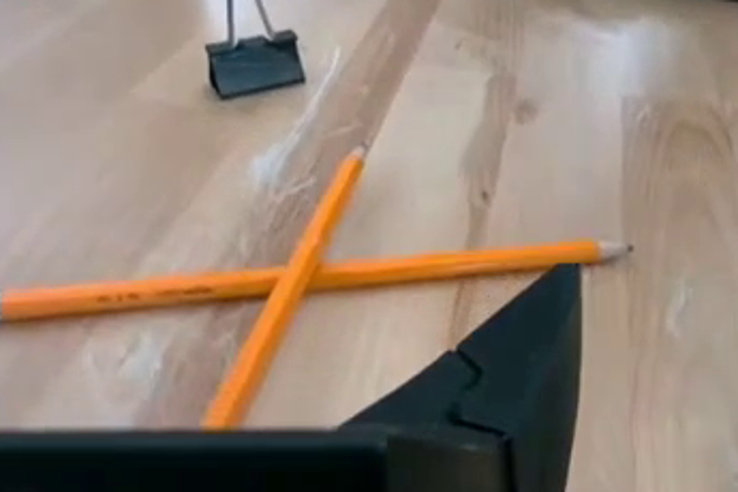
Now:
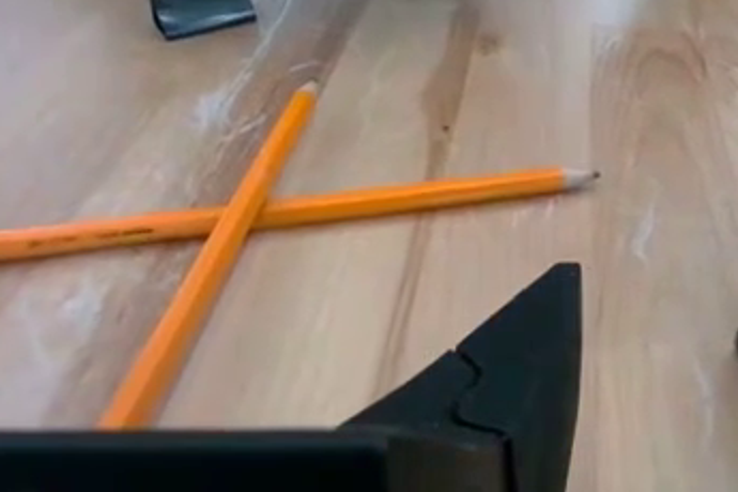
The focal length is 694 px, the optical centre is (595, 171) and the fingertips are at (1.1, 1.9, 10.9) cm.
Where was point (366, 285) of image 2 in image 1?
[413, 351]
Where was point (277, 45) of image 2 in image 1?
[324, 108]
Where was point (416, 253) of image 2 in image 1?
[459, 320]
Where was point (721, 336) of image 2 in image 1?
out of view
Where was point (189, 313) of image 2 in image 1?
[251, 373]
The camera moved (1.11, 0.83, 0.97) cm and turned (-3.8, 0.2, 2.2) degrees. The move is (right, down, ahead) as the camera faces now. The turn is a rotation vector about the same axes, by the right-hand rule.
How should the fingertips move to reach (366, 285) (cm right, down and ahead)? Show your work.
In image 1: (413, 351)
Lens distortion: small
Without the rotation = (413, 351) rotated by (3.8, -0.2, -2.2) degrees = (419, 310)
Shift in x = 419 − 366 = 53 px
Pixels from centre = 419 − 595 = -176 px
Depth = (focal length × move right − pixels from centre × move ahead) ÷ shift = (694 × 1.11 − (-176) × 0.97) ÷ 53 = (770.34 − (-170.72)) ÷ 53 = 941.06 ÷ 53 = 17.8 cm
Right of the camera = (x − centre x) × depth ÷ focal length = (366 − 595) × 17.8 ÷ 694 = -5.9 cm
Down from the camera = (y − centre y) × depth ÷ focal length = (285 − 171) × 17.8 ÷ 694 = 2.9 cm
From the fingertips = (right, down, depth) − fingertips = (-5.9, 2.9, 17.8) − (1.1, 1.9, 10.9) = (-7.0, 1.0, 6.9) cm
Between the fingers? no
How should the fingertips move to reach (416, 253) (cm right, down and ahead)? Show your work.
In image 1: (459, 320)
Lens distortion: small
Without the rotation = (459, 320) rotated by (3.8, -0.2, -2.2) degrees = (463, 278)
Shift in x = 463 − 416 = 47 px
Pixels from centre = 463 − 595 = -132 px
Depth = (focal length × move right − pixels from centre × move ahead) ÷ shift = (694 × 1.11 − (-132) × 0.97) ÷ 47 = (770.34 − (-128.04)) ÷ 47 = 898.38 ÷ 47 = 19.1 cm
Right of the camera = (x − centre x) × depth ÷ focal length = (416 − 595) × 19.1 ÷ 694 = -4.9 cm
Down from the camera = (y − centre y) × depth ÷ focal length = (253 − 171) × 19.1 ÷ 694 = 2.3 cm
From the fingertips = (right, down, depth) − fingertips = (-4.9, 2.3, 19.1) − (1.1, 1.9, 10.9) = (-6.0, 0.4, 8.2) cm
Between the fingers? no
